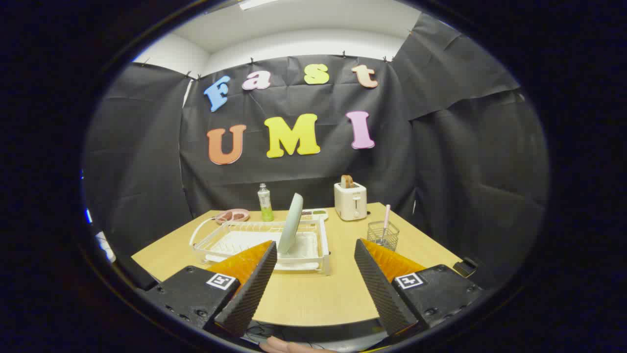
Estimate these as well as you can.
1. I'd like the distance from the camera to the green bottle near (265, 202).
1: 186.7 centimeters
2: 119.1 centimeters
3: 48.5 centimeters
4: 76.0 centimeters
4: 76.0 centimeters
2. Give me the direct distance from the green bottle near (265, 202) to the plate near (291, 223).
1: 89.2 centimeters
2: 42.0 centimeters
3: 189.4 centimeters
2: 42.0 centimeters
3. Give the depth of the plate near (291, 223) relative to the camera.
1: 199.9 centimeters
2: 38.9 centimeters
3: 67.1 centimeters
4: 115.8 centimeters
2: 38.9 centimeters
